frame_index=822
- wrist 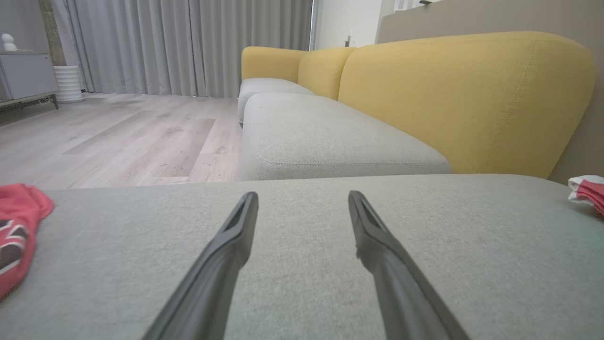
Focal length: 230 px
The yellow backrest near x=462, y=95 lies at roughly 0.65 m from the camera.
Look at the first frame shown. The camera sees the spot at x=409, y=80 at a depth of 0.87 m.
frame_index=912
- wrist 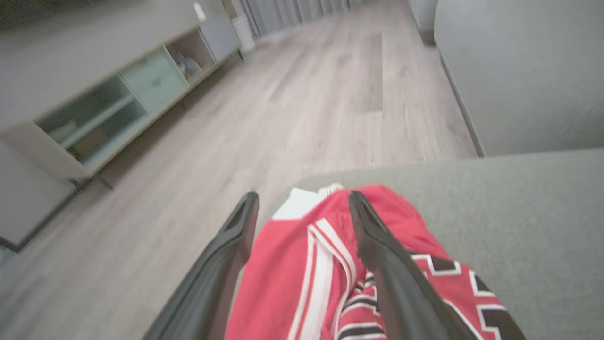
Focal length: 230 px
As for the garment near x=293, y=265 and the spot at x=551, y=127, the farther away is the spot at x=551, y=127.
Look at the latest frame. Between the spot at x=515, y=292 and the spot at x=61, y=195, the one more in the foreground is the spot at x=515, y=292.
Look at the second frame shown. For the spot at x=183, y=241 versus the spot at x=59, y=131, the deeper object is the spot at x=59, y=131.
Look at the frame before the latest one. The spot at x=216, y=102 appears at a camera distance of 2.93 m.
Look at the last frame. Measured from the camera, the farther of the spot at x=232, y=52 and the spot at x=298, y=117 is the spot at x=232, y=52.
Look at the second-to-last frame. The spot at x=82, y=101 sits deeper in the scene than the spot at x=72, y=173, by 1.36 m.
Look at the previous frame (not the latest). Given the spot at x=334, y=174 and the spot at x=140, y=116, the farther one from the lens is the spot at x=140, y=116.
